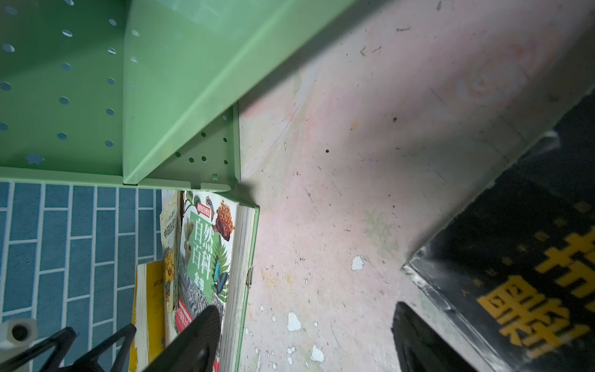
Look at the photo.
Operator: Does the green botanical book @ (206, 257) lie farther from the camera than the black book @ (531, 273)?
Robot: Yes.
